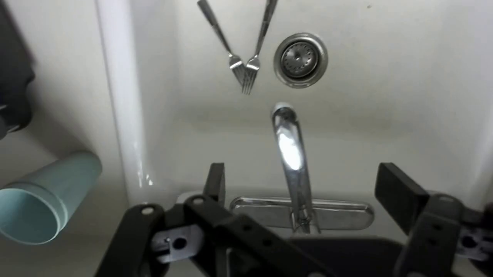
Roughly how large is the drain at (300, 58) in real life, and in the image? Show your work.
Physical span ≈ 11.3 cm
Edge pixels: (300, 33), (300, 87)
Span in the image = 87 − 33 = 54 px
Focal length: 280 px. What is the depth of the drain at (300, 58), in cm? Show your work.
Depth = focal length × physical span ÷ span in the image = 280 × 11.3 ÷ 54 = 58.6 cm
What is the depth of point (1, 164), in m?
0.49
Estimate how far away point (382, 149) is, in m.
0.65
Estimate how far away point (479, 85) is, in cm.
46.5
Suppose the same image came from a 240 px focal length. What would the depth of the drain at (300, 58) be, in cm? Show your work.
Depth = focal length × physical span ÷ span in the image = 240 × 11.3 ÷ 54 = 50.2 cm
